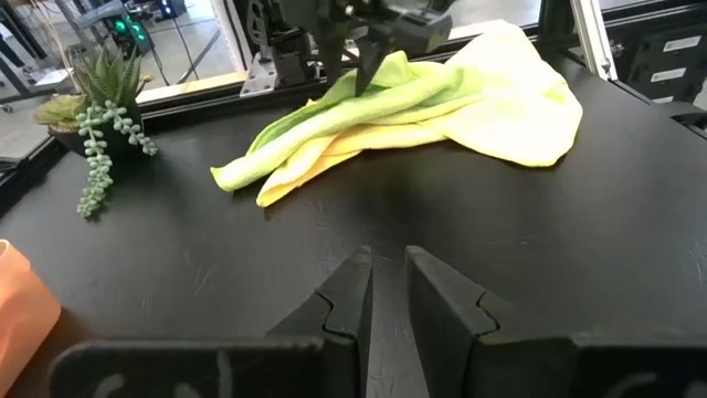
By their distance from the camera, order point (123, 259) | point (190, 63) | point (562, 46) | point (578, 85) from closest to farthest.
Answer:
point (123, 259) → point (578, 85) → point (562, 46) → point (190, 63)

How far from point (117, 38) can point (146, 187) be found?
475.3cm

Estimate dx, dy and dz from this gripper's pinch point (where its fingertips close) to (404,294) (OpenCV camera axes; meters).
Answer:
(0.022, 0.042, 0.128)

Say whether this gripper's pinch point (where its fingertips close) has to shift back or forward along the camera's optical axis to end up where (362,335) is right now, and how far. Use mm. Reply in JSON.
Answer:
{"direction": "back", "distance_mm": 35}

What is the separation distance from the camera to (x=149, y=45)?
4.31 meters

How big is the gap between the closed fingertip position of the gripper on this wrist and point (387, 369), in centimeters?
12.0

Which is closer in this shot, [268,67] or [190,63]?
[268,67]

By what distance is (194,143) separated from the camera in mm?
459

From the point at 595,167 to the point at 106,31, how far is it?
5.08m

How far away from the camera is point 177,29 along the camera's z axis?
178.26 inches

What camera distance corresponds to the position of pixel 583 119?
1.146ft

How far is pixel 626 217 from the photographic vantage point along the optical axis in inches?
9.91

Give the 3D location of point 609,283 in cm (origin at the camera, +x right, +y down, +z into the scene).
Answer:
(15.5, 4.9, 21.7)

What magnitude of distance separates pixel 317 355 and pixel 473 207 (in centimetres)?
27.1

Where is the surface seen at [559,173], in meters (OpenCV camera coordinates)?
(0.171, -0.025, 0.299)

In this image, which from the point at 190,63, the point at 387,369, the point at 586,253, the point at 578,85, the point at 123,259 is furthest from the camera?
the point at 190,63

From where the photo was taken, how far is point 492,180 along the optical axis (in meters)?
0.31

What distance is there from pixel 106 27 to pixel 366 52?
193.76 inches

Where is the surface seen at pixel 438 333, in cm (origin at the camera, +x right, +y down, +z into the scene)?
(1.7, 2.8, 7.6)

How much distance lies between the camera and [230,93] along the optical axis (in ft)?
1.79

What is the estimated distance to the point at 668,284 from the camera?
0.21 metres

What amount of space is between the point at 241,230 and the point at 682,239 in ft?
1.07

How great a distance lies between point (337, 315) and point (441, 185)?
10.37 inches

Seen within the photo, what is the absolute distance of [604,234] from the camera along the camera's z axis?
0.24 m

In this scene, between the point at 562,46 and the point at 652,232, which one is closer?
the point at 652,232

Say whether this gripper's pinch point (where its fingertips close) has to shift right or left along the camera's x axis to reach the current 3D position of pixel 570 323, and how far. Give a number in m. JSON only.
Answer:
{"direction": "right", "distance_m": 0.113}

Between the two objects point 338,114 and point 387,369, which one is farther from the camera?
point 338,114
